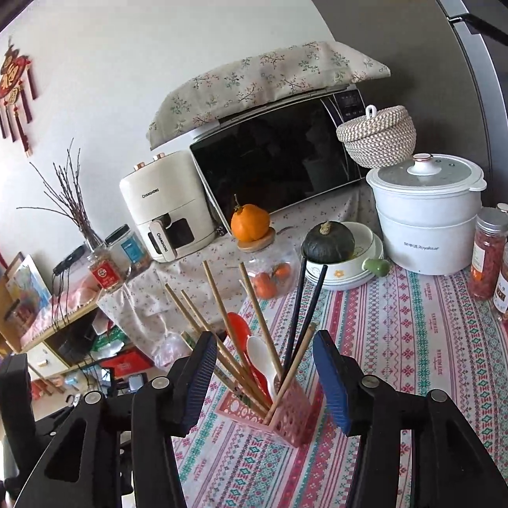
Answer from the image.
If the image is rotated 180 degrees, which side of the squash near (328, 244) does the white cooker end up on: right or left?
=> left
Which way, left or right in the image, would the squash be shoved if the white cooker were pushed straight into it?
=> left
